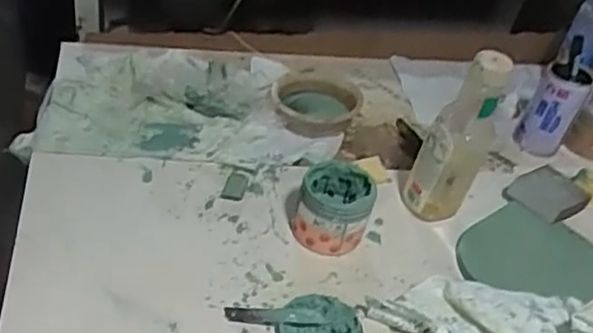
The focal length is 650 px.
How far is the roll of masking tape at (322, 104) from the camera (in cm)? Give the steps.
Endpoints: (273, 99), (362, 99)
Actual size: about 12.9 cm
Size in pixels = 362 - 273 = 89 px
Depth = focal length * actual size / size in pixels = 650 * 12.9 / 89 = 94.2 cm
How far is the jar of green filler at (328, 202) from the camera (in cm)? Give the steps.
Endpoints: (347, 161), (318, 254)
Actual size: about 10.9 cm
Size in pixels = sqrt((347 - 318)^2 + (254 - 161)^2) = 97 px
Depth = focal length * actual size / size in pixels = 650 * 10.9 / 97 = 73.0 cm
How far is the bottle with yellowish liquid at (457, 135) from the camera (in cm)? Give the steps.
Endpoints: (498, 51), (421, 219)
Actual size: about 20.6 cm
Size in pixels = sqrt((498 - 421)^2 + (219 - 51)^2) = 185 px
Depth = focal length * actual size / size in pixels = 650 * 20.6 / 185 = 72.4 cm
